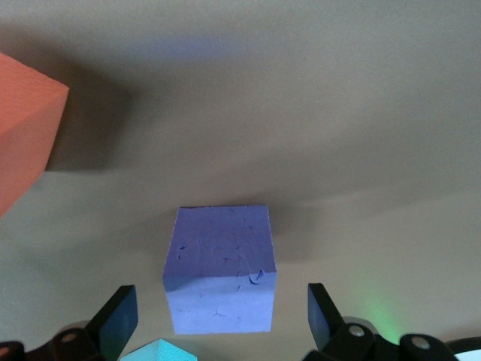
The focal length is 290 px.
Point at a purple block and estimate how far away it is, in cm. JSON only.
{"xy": [219, 270], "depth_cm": 15.4}
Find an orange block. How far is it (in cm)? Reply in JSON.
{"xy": [32, 98], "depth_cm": 13.5}
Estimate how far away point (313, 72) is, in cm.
15.3
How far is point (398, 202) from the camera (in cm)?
20.7
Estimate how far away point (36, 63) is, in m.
0.14
